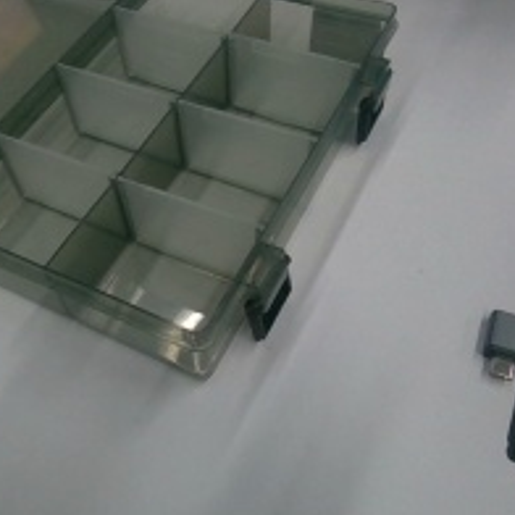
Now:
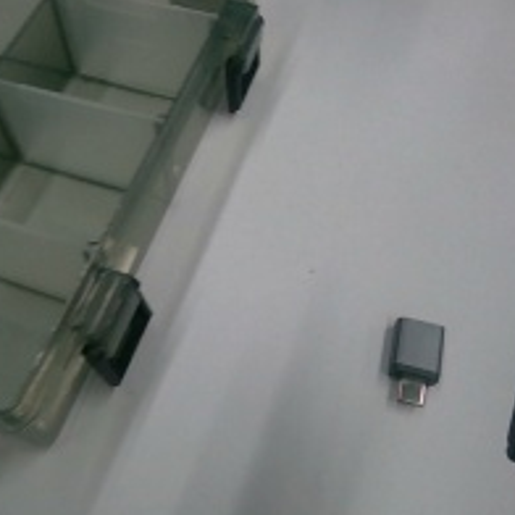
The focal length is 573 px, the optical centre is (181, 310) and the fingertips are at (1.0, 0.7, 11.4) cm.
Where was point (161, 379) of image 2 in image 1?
[294, 341]
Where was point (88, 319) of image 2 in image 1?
[254, 279]
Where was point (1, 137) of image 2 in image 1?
[175, 148]
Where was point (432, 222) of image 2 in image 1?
out of view
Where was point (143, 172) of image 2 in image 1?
[299, 178]
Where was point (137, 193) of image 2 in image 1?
[293, 194]
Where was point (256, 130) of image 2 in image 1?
[377, 158]
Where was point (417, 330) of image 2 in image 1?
[509, 321]
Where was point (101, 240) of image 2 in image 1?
[269, 221]
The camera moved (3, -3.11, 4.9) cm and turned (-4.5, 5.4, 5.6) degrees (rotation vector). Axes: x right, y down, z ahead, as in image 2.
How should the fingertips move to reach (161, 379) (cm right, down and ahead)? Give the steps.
Same point in image 1: (294, 341)
Lens distortion: small
Without the rotation = (294, 341) rotated by (4.5, -5.4, -5.6) degrees = (239, 287)
Parallax in y = 287 - 379 = -92 px
Pixels from centre = 287 - 310 = -23 px
Depth = (focal length · move down - pixels from centre · move ahead) / parallax = (573 · (-3.11) - (-23) · 4.9) / (-92) = (-1782.03 - (-112.7)) / (-92) = -1669.33 / (-92) = 18.1 cm
Right of the camera = (x - centre x) · depth / focal length = (161 - 181) · 18.1 / 573 = -0.6 cm
Down from the camera = (y - centre y) · depth / focal length = (379 - 310) · 18.1 / 573 = 2.2 cm
Offset = (right, down, depth) - fingertips = (-0.6, 2.2, 18.1) - (1.0, 0.7, 11.4) = (-1.6, 1.5, 6.7) cm
Between the fingers? no
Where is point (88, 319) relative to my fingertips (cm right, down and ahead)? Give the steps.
Same point in image 1: (254, 279)
Lens distortion: small
Without the rotation = (254, 279) rotated by (4.5, -5.4, -5.6) degrees = (194, 230)
Parallax in x = 194 - 88 = 106 px
Pixels from centre = 194 - 181 = 13 px
Depth = (focal length · move right - pixels from centre · move ahead) / parallax = (573 · 3 - 13 · 4.9) / 106 = (1719 - 63.7) / 106 = 1655.3 / 106 = 15.6 cm
Right of the camera = (x - centre x) · depth / focal length = (88 - 181) · 15.6 / 573 = -2.5 cm
Down from the camera = (y - centre y) · depth / focal length = (319 - 310) · 15.6 / 573 = 0.2 cm
Offset = (right, down, depth) - fingertips = (-2.5, 0.2, 15.6) - (1.0, 0.7, 11.4) = (-3.5, -0.5, 4.2) cm
Between the fingers? no
